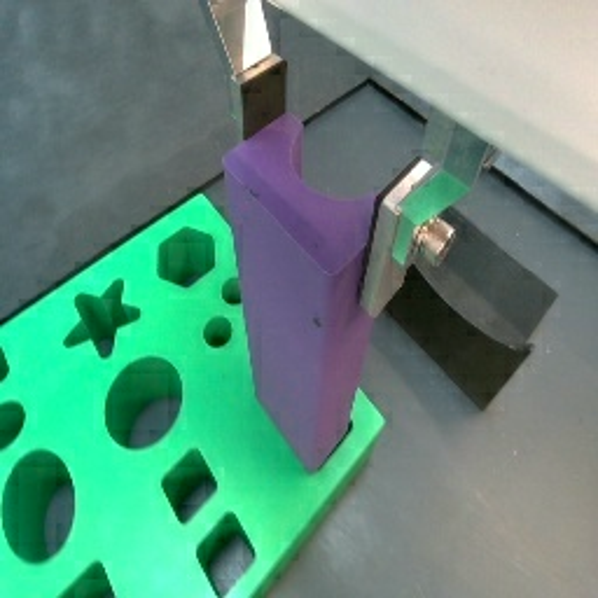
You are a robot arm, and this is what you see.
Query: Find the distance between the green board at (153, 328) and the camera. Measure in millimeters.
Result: 279
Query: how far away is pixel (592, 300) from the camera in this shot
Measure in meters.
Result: 0.368
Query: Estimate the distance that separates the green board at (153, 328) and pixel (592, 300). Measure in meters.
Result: 0.421
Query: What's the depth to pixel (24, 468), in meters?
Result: 0.236
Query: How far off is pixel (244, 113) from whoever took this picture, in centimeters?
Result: 14.6
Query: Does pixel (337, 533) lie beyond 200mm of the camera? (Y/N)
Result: Y
